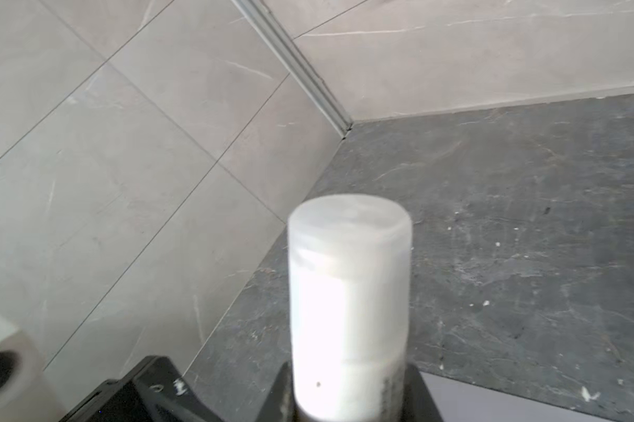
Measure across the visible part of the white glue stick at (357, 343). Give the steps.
Real size ≈ 2.3 cm
Endpoints: (291, 343), (406, 343)
Size in the image = 406 − 291 = 115 px
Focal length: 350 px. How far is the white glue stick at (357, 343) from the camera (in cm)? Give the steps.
Depth = focal length × real size / size in the image = 350 × 2.3 / 115 = 7.0 cm
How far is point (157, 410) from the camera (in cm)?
21.1
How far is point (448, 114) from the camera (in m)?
0.637
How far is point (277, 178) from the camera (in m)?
0.835
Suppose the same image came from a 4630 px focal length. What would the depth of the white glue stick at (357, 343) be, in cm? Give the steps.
Depth = focal length × real size / size in the image = 4630 × 2.3 / 115 = 92.6 cm
